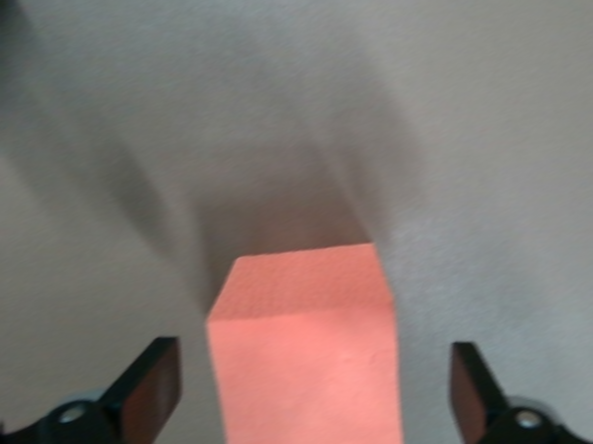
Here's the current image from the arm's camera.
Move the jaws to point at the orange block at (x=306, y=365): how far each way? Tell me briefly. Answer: 2 millimeters to the left and 8 millimeters up should do it.
